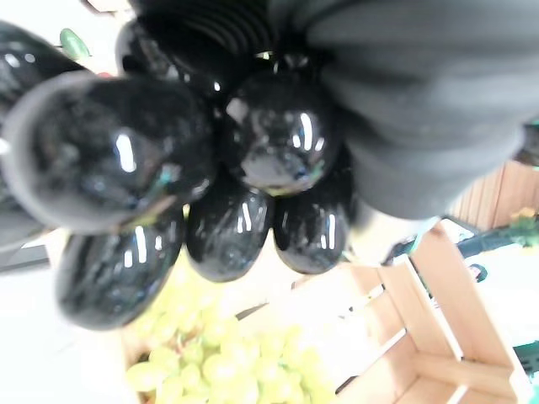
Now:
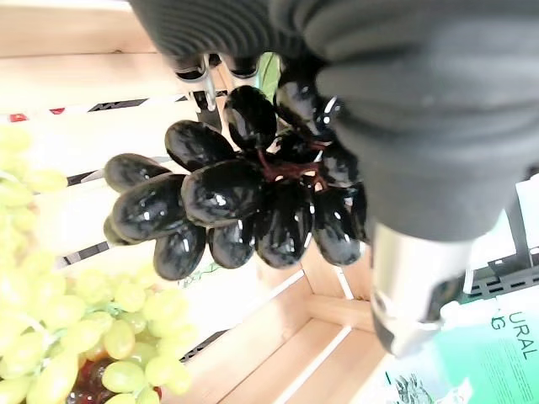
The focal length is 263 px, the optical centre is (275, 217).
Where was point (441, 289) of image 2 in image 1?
moved
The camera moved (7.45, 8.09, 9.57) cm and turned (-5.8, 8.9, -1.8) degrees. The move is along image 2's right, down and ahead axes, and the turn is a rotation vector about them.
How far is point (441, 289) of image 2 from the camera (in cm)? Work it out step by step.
In image 1: it moved, so can't triangulate
Estimated depth: about 5.0 cm
